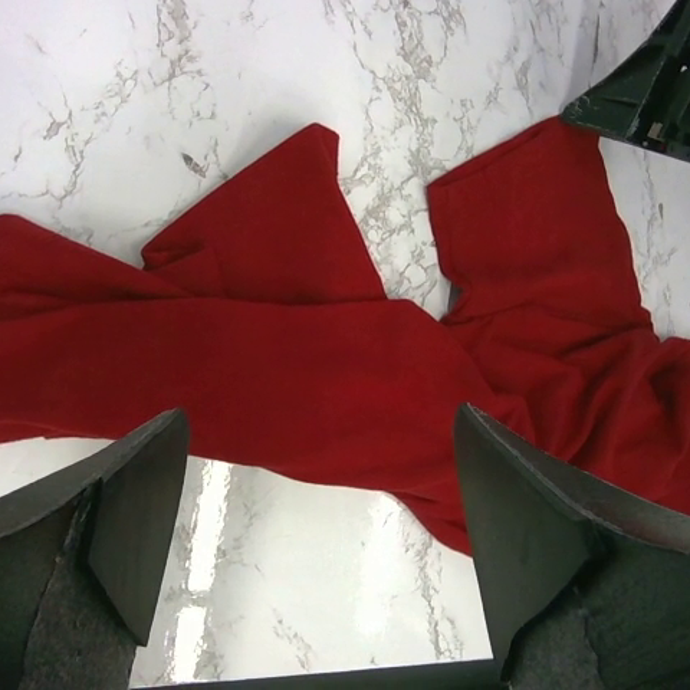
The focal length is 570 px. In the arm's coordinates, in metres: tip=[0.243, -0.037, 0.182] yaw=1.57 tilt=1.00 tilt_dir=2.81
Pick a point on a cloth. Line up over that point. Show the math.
Cloth: at (256, 324)
Going straight down, the gripper lands at: (186, 395)
Gap right in the image ≈ 0.038 m
Gap up in the image ≈ 0.037 m
Image right, in the arm's axes = (cos(yaw), sin(yaw)) = (cos(1.57), sin(1.57)) = (0.001, 1.000)
Image up, in the arm's axes = (-sin(yaw), cos(yaw)) = (-1.000, 0.001)
Move = gap right × image right + gap up × image up = 0.038 × (0.001, 1.000) + 0.037 × (-1.000, 0.001) = (-0.037, 0.038) m
New position = tip + move = (0.243, -0.037) + (-0.037, 0.038) = (0.206, 0.001) m
Length of the move = √((-0.037)² + 0.038²) = 0.053 m
Lined up already (within 0.02 m)? 0.053 ≥ 0.02, so no
